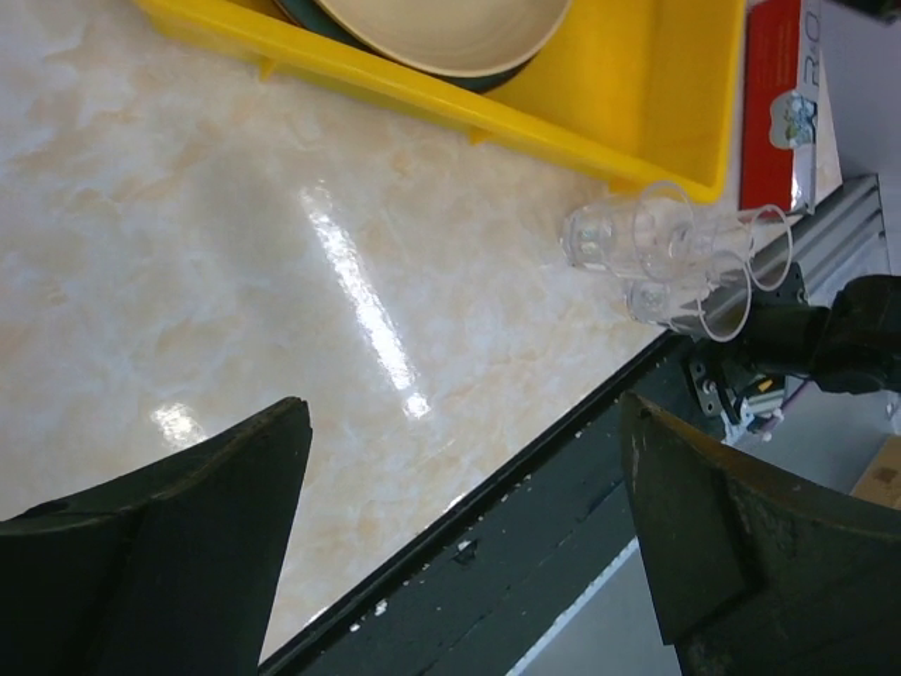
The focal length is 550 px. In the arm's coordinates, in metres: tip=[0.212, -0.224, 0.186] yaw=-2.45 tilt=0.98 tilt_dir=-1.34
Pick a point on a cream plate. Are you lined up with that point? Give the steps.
Cream plate: at (465, 38)
Spot straight below the gripper: (287, 365)
Offset right in the image ≈ 0.093 m
Offset up in the image ≈ 0.185 m
Image right, in the arm's axes = (cos(yaw), sin(yaw)) = (cos(-2.45), sin(-2.45)) = (-0.770, -0.638)
Image up, in the arm's axes = (-sin(yaw), cos(yaw)) = (0.638, -0.770)
Move = offset right × image right + offset up × image up = 0.093 × (-0.770, -0.638) + 0.185 × (0.638, -0.770) = (0.046, -0.202) m
Goal = tip + move = (0.212, -0.224) + (0.046, -0.202) = (0.258, -0.426) m
Length of the move = √(0.046² + (-0.202)²) = 0.207 m
Lined up (within 0.02 m)? 0.207 ≥ 0.02, so no
